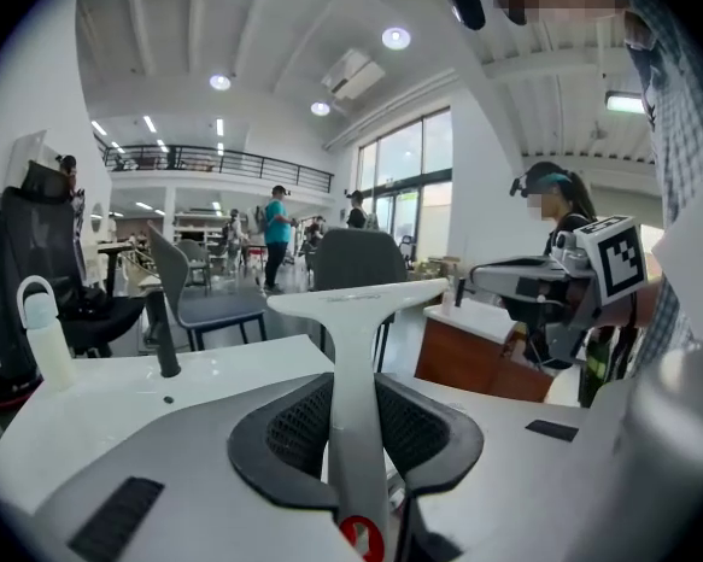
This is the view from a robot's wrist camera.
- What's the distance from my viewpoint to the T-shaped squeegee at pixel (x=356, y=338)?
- 0.10 m.
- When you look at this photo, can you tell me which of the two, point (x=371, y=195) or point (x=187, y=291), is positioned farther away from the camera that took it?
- Point (x=371, y=195).
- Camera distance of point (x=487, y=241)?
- 2.54 m.
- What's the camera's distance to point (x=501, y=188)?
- 2.26 m.
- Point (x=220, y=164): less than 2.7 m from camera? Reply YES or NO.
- NO.
